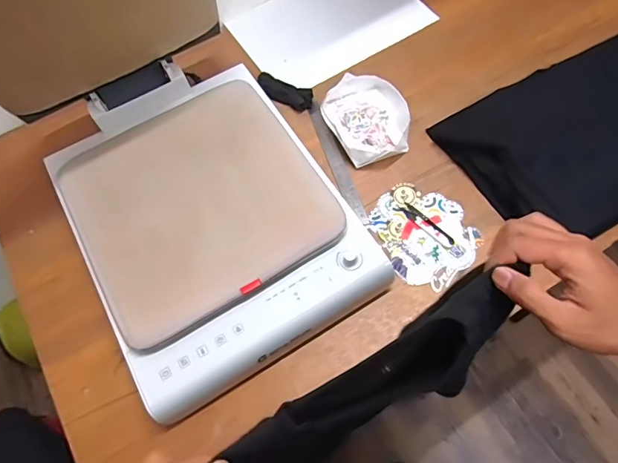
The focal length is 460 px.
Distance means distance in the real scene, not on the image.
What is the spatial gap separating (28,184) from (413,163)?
2.525 ft

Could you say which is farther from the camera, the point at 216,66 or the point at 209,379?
the point at 216,66

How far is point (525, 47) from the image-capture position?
3.227ft

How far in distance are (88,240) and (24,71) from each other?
0.29 m

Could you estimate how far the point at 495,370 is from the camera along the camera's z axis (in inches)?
56.34

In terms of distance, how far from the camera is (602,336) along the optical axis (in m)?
0.32

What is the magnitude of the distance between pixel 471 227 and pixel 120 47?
0.71m

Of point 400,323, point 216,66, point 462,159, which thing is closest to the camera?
point 400,323

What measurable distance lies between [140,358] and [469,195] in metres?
0.63

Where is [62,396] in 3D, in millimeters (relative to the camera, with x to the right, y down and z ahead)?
(-395, 265, 753)

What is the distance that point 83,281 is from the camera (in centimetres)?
86.3

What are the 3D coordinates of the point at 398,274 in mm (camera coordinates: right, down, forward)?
(157, 75, 793)

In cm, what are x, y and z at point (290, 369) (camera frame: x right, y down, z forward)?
(-2.9, 22.9, 75.8)

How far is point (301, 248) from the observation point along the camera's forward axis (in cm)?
75.4

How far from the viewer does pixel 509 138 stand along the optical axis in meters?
0.82

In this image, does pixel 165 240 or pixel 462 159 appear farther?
pixel 462 159

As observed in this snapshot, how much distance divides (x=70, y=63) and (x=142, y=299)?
432 mm

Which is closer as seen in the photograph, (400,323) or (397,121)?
(400,323)

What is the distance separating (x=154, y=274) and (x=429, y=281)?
456mm

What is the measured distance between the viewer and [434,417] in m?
1.39

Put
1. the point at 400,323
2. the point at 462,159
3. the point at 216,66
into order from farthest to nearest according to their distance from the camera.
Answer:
the point at 216,66 > the point at 462,159 > the point at 400,323

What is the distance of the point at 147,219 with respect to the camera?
760 mm

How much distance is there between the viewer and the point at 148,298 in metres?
0.72
